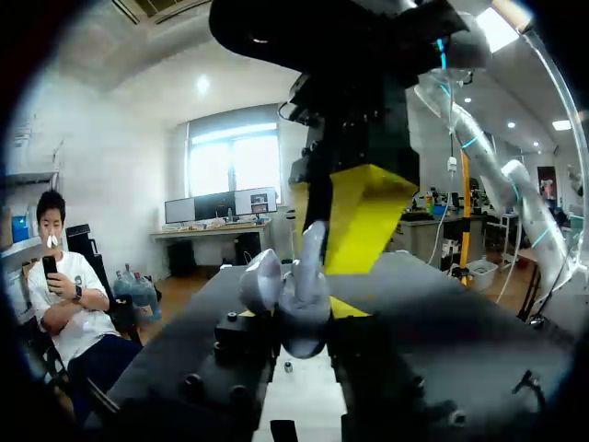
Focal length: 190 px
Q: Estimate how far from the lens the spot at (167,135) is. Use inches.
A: 95.5 inches
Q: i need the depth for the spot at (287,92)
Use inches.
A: 90.9 inches
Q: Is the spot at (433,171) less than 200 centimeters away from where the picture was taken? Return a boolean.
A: false
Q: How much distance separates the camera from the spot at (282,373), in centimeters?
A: 19.4 centimeters
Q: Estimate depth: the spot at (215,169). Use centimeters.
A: 283.9 centimeters
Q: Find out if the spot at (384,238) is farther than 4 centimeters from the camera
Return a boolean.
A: true
